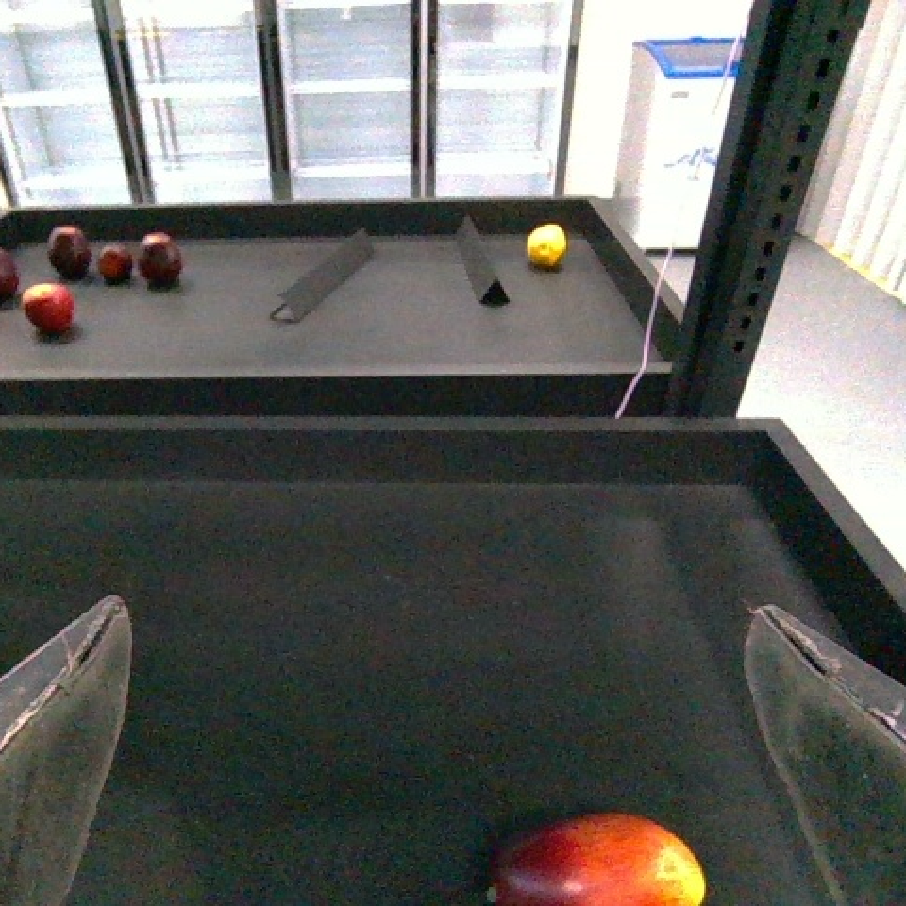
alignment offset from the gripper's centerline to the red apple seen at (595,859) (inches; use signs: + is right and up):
4, -12
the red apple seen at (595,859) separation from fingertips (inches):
15
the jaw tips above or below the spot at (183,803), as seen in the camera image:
above
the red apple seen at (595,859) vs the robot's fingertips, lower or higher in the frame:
lower
